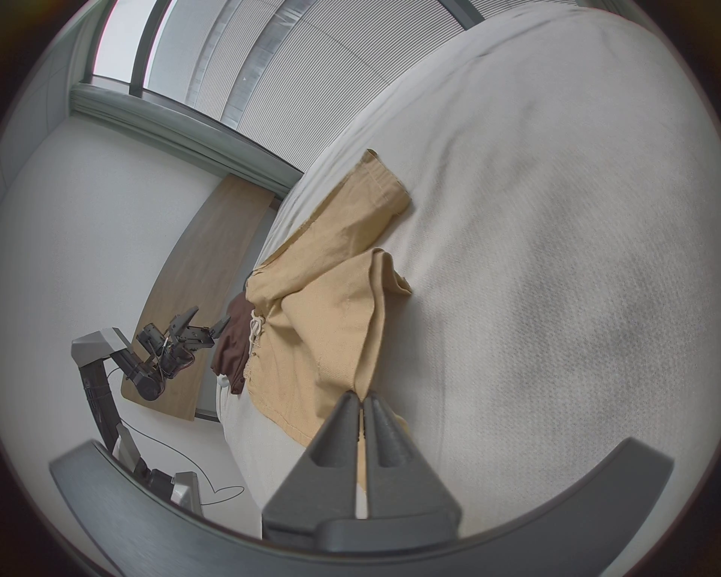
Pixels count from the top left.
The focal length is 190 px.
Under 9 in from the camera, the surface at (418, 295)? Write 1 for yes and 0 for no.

1

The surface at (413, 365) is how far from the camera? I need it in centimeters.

12.3 cm

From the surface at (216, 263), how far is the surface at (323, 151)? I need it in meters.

0.947 m

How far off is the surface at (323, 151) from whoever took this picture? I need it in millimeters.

1077 mm

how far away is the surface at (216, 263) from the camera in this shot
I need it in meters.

0.948 m

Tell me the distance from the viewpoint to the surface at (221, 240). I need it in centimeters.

99.9 cm

